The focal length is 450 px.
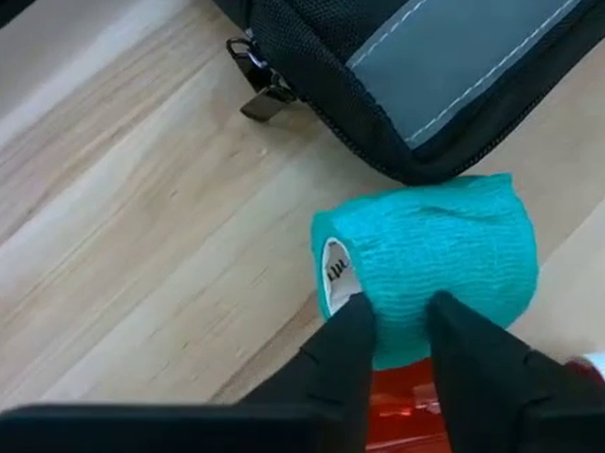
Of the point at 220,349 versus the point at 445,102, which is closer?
the point at 445,102

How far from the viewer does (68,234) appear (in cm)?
15.6

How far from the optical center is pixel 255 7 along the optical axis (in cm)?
11.2

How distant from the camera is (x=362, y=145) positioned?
4.51 inches

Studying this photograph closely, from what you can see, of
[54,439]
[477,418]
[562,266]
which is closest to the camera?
[54,439]

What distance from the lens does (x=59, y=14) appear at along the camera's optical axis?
0.158m

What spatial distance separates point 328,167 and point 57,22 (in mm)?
100

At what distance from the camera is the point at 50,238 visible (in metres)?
0.156

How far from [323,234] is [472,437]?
6.3cm

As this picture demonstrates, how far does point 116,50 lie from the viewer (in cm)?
15.7

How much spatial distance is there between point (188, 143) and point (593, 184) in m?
0.144

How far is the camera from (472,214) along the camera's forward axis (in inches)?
4.26

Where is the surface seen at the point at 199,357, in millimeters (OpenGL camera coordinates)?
(-33, -43, -153)

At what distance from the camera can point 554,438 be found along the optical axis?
0.046m

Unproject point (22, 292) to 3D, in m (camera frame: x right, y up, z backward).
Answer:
(-0.089, -0.021, -0.156)

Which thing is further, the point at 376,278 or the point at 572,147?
the point at 572,147

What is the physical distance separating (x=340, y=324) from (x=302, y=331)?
0.070m

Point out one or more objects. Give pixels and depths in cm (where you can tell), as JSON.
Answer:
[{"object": "red bottle", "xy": [408, 420]}, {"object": "teal bandage roll", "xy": [434, 260], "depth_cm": 10.4}]
